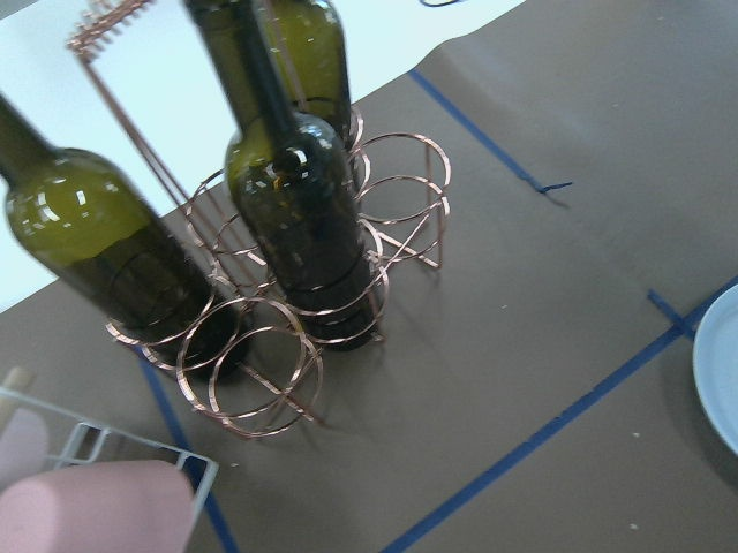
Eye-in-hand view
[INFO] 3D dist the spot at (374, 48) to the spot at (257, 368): 15 inches
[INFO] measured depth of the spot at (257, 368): 18 inches
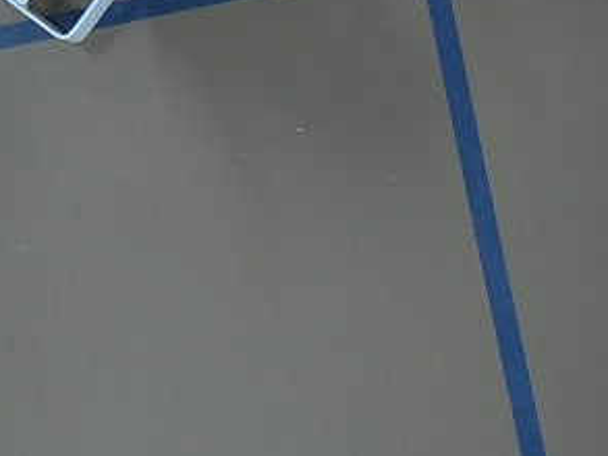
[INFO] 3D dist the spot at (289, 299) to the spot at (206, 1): 5 inches
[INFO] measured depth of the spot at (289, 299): 16 inches
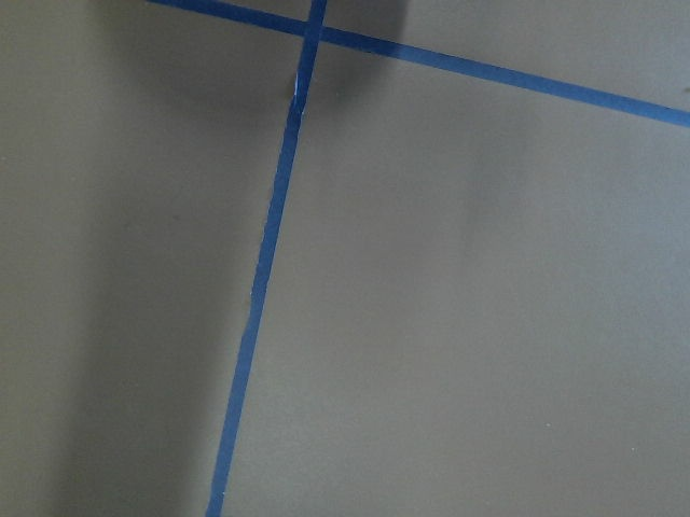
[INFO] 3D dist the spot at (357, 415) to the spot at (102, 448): 7 inches
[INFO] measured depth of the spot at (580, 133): 13 inches
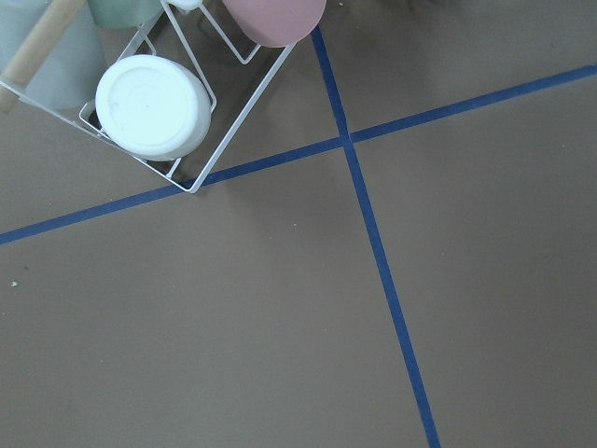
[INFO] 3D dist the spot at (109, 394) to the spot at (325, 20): 16 inches
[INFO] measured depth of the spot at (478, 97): 16 inches
